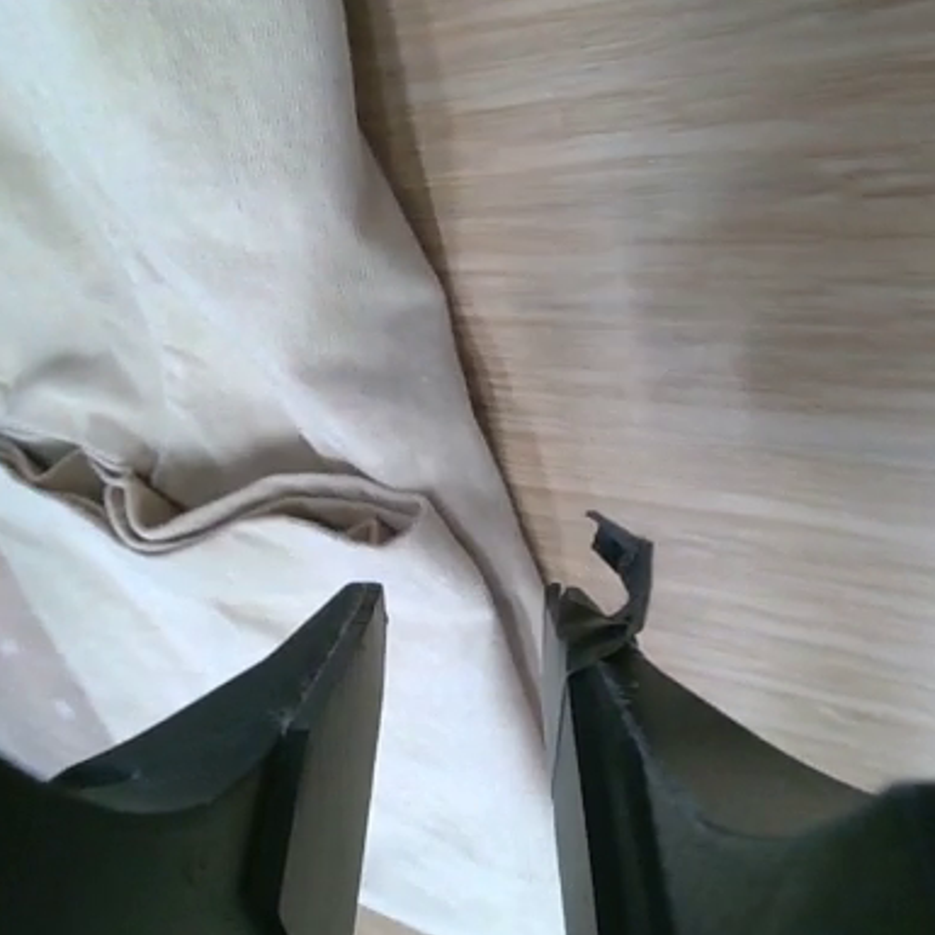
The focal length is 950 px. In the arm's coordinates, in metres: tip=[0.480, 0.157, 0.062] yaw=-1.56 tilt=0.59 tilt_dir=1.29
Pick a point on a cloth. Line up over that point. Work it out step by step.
Cloth: pixel (66, 125)
Spot straight below the gripper: (591, 452)
Error right in the image ≈ -0.092 m
Error up in the image ≈ 0.052 m
Image right, in the arm's axes = (cos(yaw), sin(yaw)) = (cos(-1.56), sin(-1.56)) = (0.011, -1.000)
Image up, in the arm's axes = (-sin(yaw), cos(yaw)) = (1.000, 0.011)
Move = error right × image right + error up × image up = -0.092 × (0.011, -1.000) + 0.052 × (1.000, 0.011) = (0.051, 0.093) m
Target = tip + move = (0.480, 0.157) + (0.051, 0.093) = (0.531, 0.250) m
Distance to move = √(0.051² + 0.093²) = 0.106 m
Lined up to begin with (within 0.02 m)? 0.106 ≥ 0.02, so no
